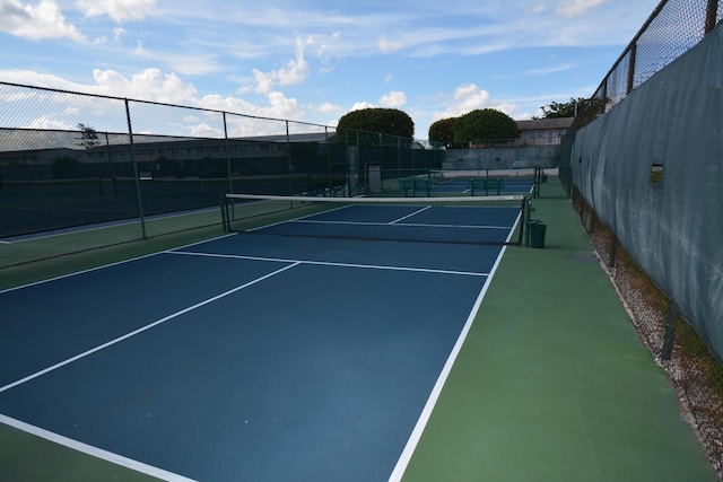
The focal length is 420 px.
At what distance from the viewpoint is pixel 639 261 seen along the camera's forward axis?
4.85 meters

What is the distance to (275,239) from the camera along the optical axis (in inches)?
479

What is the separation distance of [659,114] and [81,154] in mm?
17794

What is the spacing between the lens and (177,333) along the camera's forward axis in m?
5.75

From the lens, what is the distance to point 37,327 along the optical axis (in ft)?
20.0

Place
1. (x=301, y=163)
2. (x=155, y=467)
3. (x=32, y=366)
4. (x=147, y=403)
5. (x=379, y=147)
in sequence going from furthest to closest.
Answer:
(x=379, y=147) → (x=301, y=163) → (x=32, y=366) → (x=147, y=403) → (x=155, y=467)

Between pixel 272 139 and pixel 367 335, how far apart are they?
42920mm

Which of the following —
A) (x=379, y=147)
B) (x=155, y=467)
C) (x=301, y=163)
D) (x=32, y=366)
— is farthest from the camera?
(x=379, y=147)

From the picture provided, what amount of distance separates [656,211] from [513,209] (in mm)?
13858

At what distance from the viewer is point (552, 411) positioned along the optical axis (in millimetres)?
3879

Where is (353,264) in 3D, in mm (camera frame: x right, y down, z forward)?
(-187, 522, 9227)

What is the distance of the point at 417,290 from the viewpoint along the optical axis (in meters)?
7.32

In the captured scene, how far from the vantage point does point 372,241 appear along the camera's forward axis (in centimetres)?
1176

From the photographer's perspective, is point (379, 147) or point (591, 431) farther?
point (379, 147)

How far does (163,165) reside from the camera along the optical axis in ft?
78.1

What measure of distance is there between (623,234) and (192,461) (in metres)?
5.77

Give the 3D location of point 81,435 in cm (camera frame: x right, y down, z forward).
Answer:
(-248, 172, 372)

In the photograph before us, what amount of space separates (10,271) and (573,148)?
1782 centimetres

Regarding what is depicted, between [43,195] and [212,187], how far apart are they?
10.4m

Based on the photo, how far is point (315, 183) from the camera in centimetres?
2170

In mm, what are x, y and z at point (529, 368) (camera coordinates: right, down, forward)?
(1863, 1418, 4652)

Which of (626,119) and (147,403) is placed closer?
(147,403)

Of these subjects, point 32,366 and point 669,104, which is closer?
point 669,104
